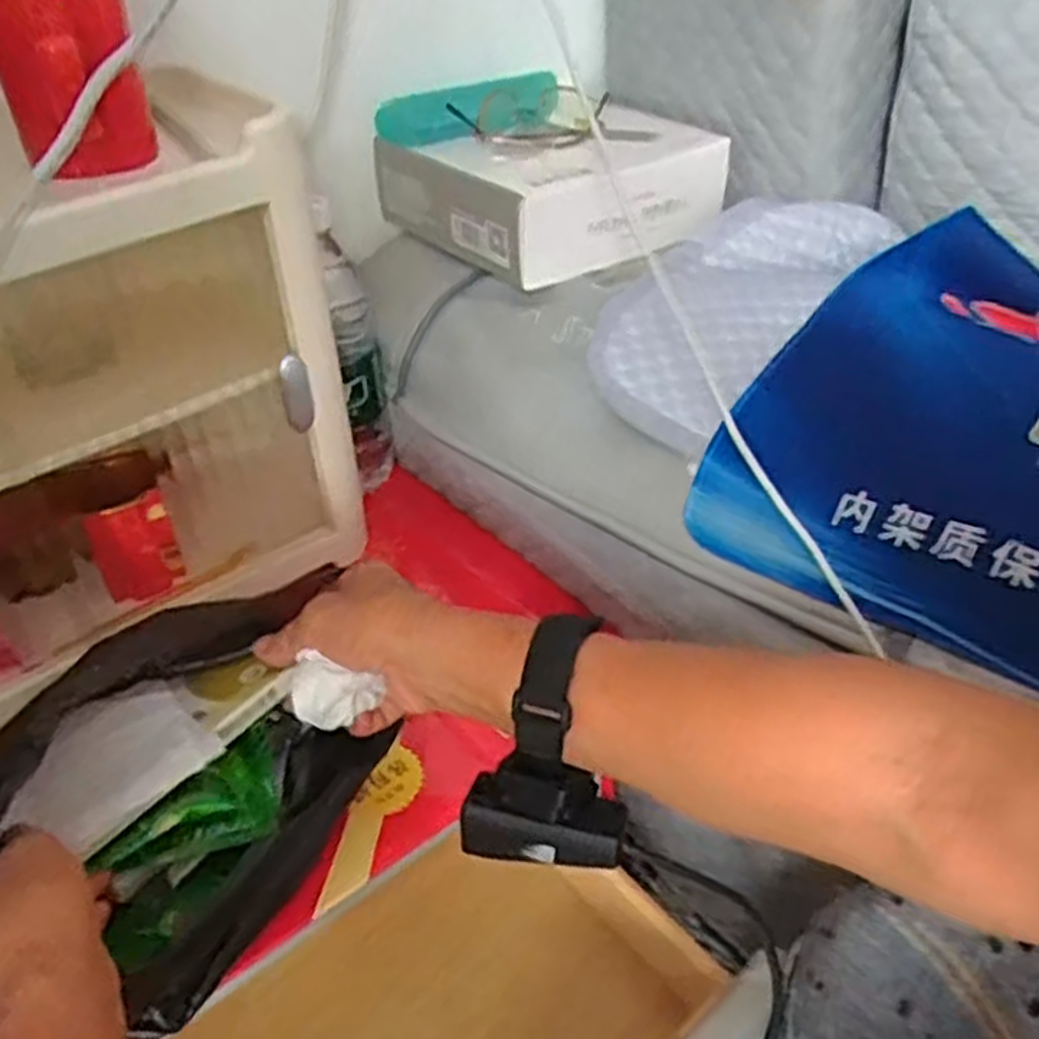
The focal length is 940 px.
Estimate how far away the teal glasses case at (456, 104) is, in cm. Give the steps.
Edge pixels: (375, 129), (557, 96)
True size ≈ 14.5 cm
Apparent size = √((557 − 375)² + (129 − 96)²) = 185 px
Depth = focal length × true size / apparent size = 940 × 14.5 / 185 = 73.7 cm
